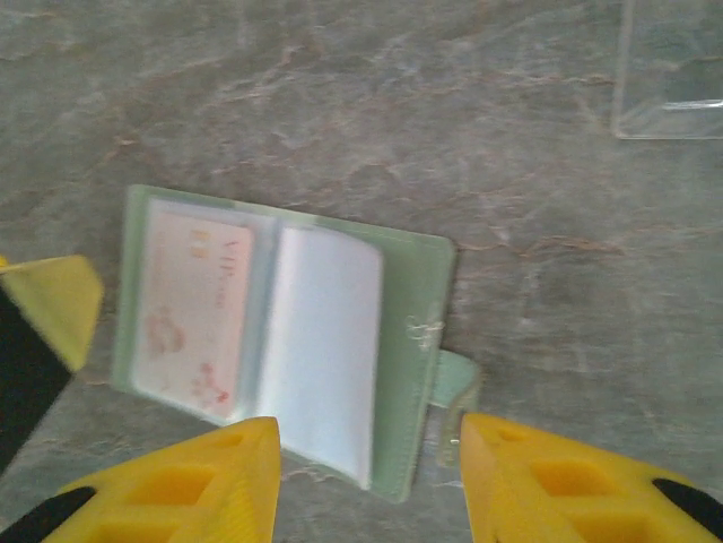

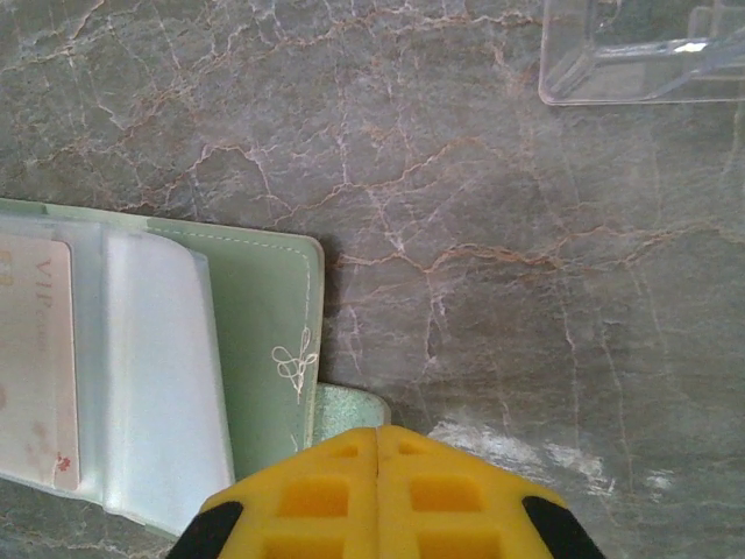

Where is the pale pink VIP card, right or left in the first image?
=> left
